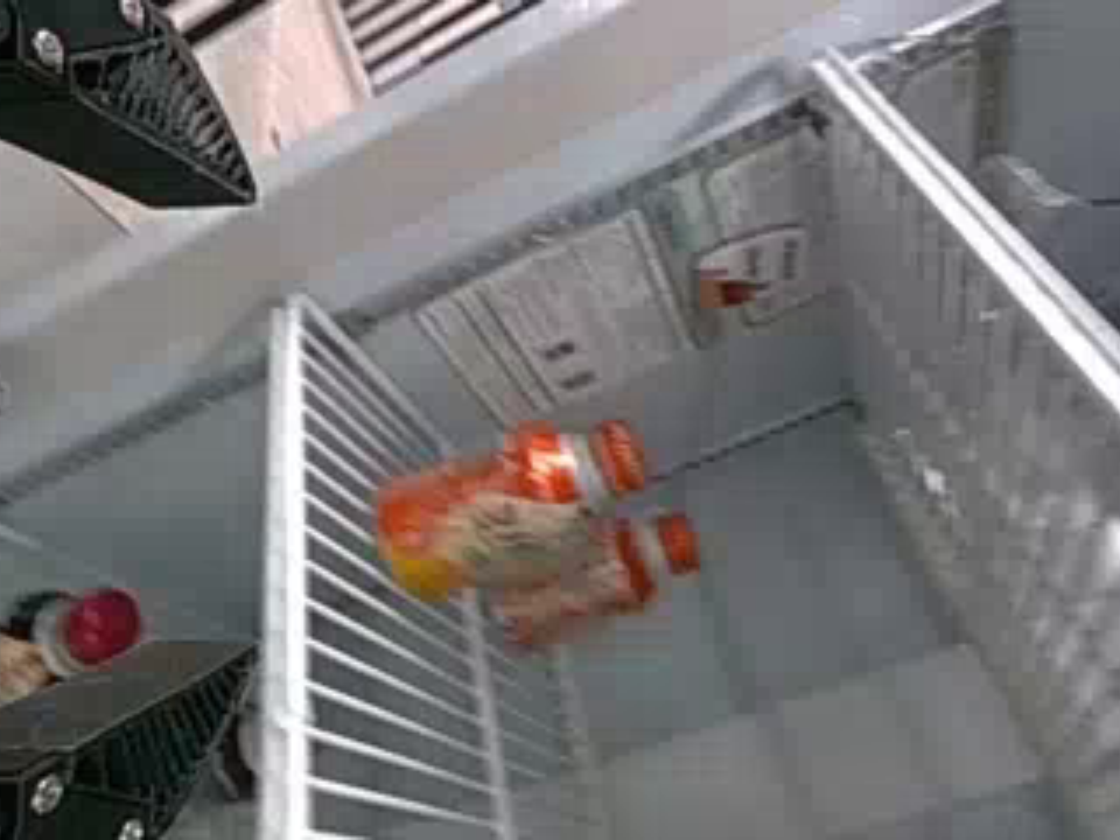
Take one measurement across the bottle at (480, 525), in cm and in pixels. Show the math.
Actual span ≈ 12.8 cm
Opposite edges: (392, 564), (643, 456)
Apparent span = √((643 − 392)² + (564 − 456)²) = 273 px
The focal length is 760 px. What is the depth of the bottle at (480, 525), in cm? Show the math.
Depth = focal length × actual span / apparent span = 760 × 12.8 / 273 = 35.6 cm
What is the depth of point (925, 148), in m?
0.288
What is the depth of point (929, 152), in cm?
28.7
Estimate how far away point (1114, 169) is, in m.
0.461
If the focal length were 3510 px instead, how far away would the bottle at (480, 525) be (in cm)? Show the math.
Depth = focal length × actual span / apparent span = 3510 × 12.8 / 273 = 164.6 cm
